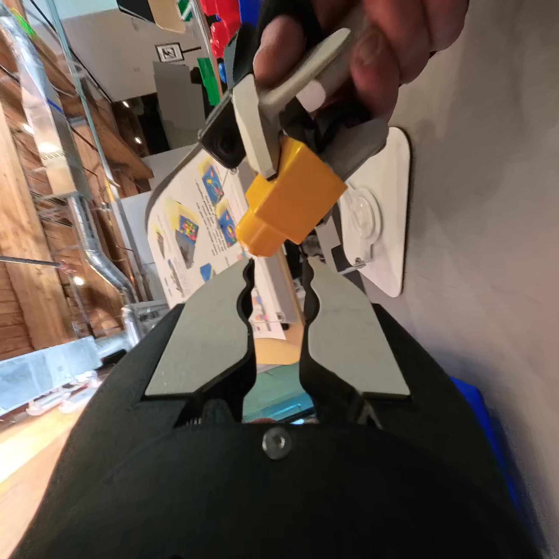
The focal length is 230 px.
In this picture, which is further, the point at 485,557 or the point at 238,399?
the point at 238,399

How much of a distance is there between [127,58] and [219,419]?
7.199m

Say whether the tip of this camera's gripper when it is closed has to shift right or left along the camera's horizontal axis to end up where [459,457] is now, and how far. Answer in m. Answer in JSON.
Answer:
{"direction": "right", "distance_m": 0.039}

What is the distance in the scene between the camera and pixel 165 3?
6.198 ft

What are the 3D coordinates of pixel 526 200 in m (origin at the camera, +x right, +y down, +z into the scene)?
(0.170, -0.054, 0.161)

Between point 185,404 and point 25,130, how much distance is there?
524.6cm

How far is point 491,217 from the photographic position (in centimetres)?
18.7

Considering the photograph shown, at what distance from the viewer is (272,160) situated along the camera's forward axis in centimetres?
10.3

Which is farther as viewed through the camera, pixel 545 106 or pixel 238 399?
pixel 545 106

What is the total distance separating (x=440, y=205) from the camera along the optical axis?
23.0cm

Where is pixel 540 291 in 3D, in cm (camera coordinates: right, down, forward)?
(19.0, 0.8, 17.0)

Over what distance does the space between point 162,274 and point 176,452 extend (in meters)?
0.563

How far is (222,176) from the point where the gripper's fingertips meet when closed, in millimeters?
220

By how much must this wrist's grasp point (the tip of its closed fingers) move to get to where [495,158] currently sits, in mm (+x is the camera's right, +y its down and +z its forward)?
(157, -78, 28)

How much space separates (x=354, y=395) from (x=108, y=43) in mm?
6996

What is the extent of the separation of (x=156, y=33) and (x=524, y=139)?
6.827m

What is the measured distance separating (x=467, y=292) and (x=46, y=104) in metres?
4.507

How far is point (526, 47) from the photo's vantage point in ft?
0.451

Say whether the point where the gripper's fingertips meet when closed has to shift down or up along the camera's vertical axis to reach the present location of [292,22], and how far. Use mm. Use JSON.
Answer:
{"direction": "up", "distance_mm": 102}

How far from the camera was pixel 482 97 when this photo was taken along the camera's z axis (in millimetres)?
167

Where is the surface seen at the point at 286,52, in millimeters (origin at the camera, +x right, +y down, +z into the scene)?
(3, -101, 104)

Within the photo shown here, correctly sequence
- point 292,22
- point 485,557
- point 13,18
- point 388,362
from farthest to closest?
point 13,18 > point 292,22 > point 388,362 > point 485,557

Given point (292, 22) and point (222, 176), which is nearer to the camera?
point (292, 22)

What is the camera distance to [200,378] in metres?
0.065

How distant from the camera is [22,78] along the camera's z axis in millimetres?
2813

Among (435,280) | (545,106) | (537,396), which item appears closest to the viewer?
(545,106)

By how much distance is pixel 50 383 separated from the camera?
1.748 m
